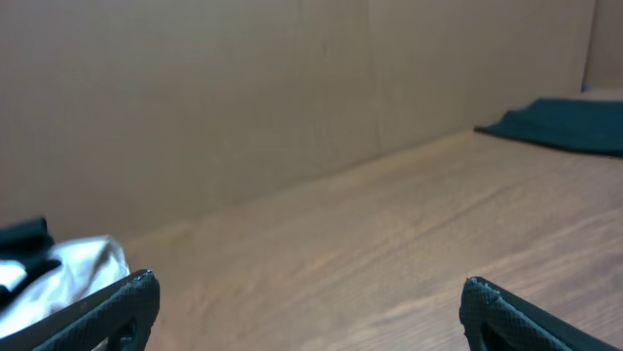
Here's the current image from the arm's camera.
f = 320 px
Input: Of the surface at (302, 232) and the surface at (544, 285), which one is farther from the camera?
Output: the surface at (302, 232)
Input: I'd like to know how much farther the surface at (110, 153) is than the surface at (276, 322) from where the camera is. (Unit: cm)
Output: 17.5 centimeters
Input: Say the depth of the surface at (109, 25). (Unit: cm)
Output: 45.4 centimeters
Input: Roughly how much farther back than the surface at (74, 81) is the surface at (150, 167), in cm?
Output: 8.3 centimeters
